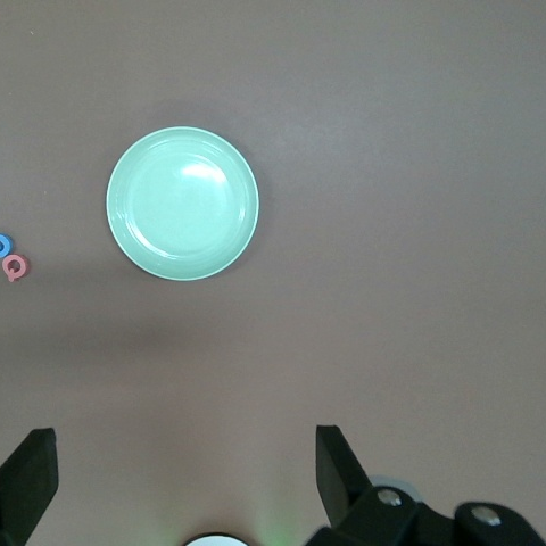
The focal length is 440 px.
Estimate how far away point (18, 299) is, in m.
0.622
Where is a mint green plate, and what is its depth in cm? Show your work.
Position in the image: (183, 192)
Edges: (183, 127), (183, 280)
Span in pixels = 280 − 127 = 153 px
True span ≈ 19.8 cm
Distance from the camera = focal length × true span ÷ span in pixels = 440 × 19.8 ÷ 153 = 56.9 cm
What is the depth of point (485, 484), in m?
0.673
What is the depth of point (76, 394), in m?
0.648
